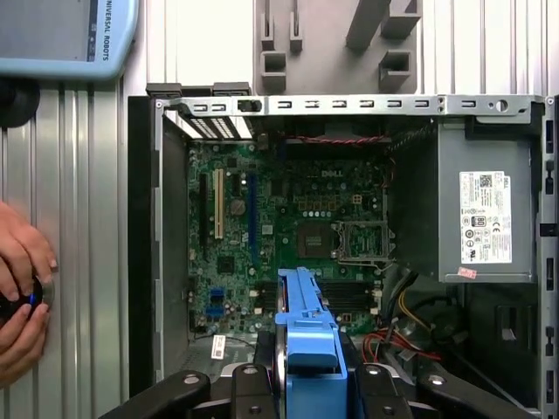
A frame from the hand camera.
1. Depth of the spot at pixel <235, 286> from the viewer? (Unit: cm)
43.3
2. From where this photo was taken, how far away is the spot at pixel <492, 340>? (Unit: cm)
37.7
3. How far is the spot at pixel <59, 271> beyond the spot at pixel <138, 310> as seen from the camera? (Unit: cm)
17.9
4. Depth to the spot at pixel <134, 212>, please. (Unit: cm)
27.9
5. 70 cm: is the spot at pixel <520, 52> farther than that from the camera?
no
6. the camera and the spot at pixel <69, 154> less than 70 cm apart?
yes
